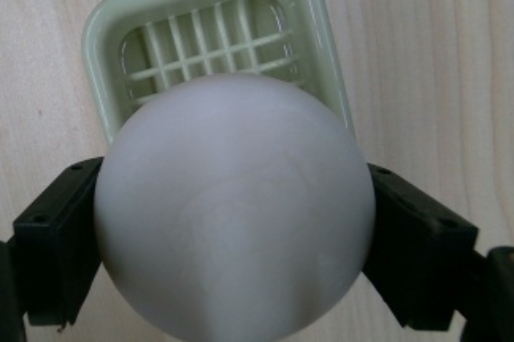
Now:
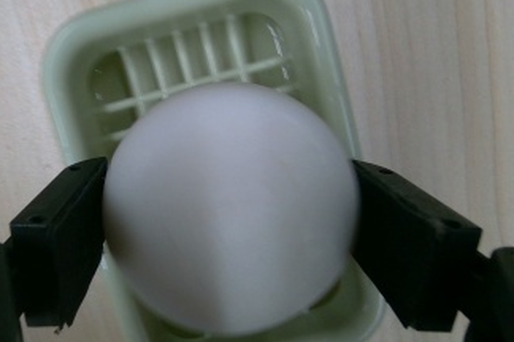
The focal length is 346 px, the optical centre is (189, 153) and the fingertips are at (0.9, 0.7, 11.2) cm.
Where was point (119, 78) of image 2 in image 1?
[141, 50]
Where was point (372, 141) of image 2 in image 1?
[359, 113]
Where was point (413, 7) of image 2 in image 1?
out of view
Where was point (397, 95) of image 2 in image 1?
[380, 72]
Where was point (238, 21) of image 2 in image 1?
[246, 0]
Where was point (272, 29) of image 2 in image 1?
[273, 8]
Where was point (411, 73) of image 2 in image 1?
[392, 52]
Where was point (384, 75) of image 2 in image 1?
[370, 53]
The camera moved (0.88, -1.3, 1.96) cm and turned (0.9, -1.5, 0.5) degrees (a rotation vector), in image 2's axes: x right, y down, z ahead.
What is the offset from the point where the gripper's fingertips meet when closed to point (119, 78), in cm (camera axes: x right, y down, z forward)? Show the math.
Match in image 1: (141, 50)
Lens distortion: small
Without the rotation = (141, 50) rotated by (-0.9, 1.5, -0.5) degrees = (150, 57)
Disparity in x = 150 - 119 = 31 px
Pixels from centre = 150 - 189 = -39 px
Depth = (focal length × move right - pixels from centre × move ahead) / disparity = (346 × 0.88 - (-39) × 1.96) / 31 = (304.48 - (-76.44)) / 31 = 380.92 / 31 = 12.3 cm
Right of the camera = (x - centre x) × depth / focal length = (119 - 189) × 12.3 / 346 = -2.5 cm
Down from the camera = (y - centre y) × depth / focal length = (78 - 153) × 12.3 / 346 = -2.7 cm
From the fingertips = (right, down, depth) - fingertips = (-2.5, -2.7, 12.3) - (0.9, 0.7, 11.2) = (-3.4, -3.4, 1.1) cm
Is that point where the fingertips would close? no
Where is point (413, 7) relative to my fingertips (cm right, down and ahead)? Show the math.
Match in image 1: out of view, so can't triangulate
Estimated depth ≈ 12.5 cm
Right of the camera ≈ 8.2 cm
Down from the camera ≈ -5.4 cm
From the fingertips = (right, down, depth) - fingertips = (8.2, -5.4, 12.5) - (0.9, 0.7, 11.2) = (7.3, -6.1, 1.3) cm
Is that point where the fingertips would close? no
